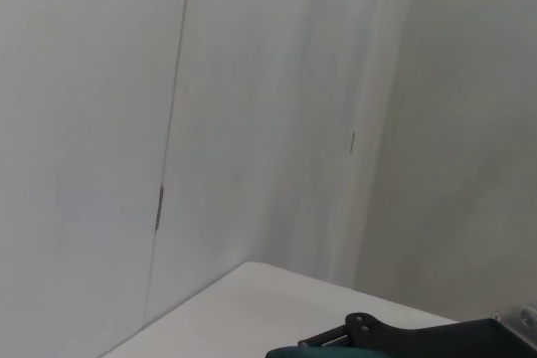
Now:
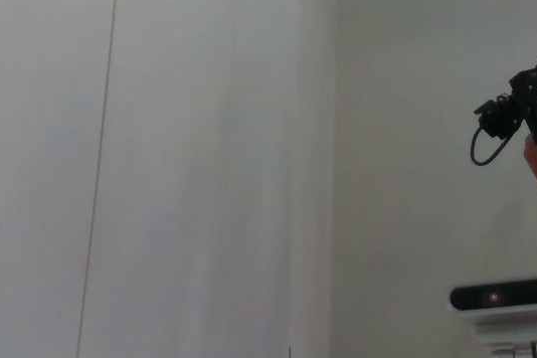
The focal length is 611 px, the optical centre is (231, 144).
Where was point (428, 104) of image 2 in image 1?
out of view
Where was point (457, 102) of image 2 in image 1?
out of view
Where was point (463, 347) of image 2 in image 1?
[528, 144]
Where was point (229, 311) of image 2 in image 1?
[307, 97]
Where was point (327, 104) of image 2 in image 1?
out of view
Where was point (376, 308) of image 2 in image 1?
[442, 96]
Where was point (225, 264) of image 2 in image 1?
[311, 47]
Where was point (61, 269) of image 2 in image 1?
[151, 51]
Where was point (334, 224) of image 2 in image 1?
[412, 2]
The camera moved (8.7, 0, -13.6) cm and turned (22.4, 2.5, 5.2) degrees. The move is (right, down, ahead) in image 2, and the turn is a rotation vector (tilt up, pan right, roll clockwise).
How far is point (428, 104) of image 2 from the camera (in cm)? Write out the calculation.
Same point in image 1: out of view, so can't triangulate
Depth by eye ≈ 169.2 cm
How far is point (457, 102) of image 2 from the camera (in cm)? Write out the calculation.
Same point in image 1: out of view, so can't triangulate
Depth by eye ≈ 166.4 cm
